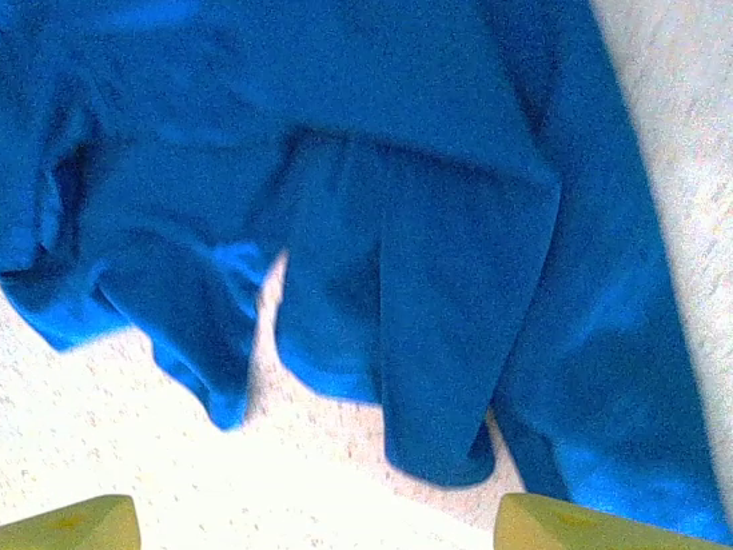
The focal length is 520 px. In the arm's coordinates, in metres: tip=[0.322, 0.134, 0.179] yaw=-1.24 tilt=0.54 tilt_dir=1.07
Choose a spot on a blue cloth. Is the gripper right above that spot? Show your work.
Blue cloth: pixel (434, 152)
Spot straight below the gripper: (435, 387)
Error right in the image ≈ -0.001 m
Error up in the image ≈ 0.096 m
Image right, in the arm's axes = (cos(yaw), sin(yaw)) = (cos(-1.24), sin(-1.24)) = (0.325, -0.946)
Image up, in the arm's axes = (-sin(yaw), cos(yaw)) = (0.946, 0.325)
Move = error right * image right + error up * image up = -0.001 * (0.325, -0.946) + 0.096 * (0.946, 0.325) = (0.090, 0.032) m
Target = tip + move = (0.322, 0.134) + (0.090, 0.032) = (0.412, 0.166) m
Distance to move = sqrt(0.090^2 + 0.032^2) = 0.096 m
Lined up (within 0.02 m)? 0.096 >= 0.02, so no
